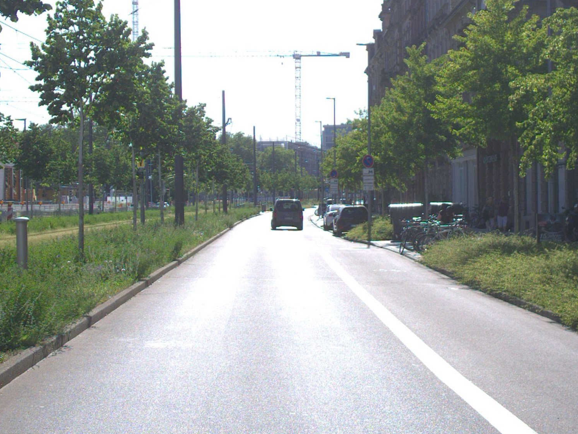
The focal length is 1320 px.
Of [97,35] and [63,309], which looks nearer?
[63,309]

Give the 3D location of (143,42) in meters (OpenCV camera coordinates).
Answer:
(-2.71, -3.24, 24.72)

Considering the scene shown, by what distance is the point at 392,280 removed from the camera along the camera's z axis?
27.6 m

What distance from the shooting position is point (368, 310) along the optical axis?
19.8 metres

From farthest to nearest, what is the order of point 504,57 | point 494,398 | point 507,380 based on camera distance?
point 504,57, point 507,380, point 494,398

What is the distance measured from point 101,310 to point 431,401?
22.3 feet

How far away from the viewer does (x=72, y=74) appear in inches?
962

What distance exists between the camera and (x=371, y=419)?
968 cm

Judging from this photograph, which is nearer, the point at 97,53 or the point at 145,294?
the point at 145,294

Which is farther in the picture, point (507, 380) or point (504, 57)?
point (504, 57)

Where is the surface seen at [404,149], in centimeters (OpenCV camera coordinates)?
(559, -321, 6388)

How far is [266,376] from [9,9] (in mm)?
5236

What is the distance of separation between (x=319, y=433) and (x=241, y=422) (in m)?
0.73

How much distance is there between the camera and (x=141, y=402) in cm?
1026

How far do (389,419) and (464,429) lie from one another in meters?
0.64

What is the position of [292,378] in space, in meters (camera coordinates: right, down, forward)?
(0.03, 1.44, 11.93)

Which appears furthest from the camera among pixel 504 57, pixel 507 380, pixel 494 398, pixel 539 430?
pixel 504 57

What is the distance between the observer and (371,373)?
12.3m

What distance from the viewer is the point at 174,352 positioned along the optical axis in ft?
45.1

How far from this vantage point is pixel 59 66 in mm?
24891

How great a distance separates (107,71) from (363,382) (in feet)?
43.7

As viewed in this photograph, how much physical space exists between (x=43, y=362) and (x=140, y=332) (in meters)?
3.61

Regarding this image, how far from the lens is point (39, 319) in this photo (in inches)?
535
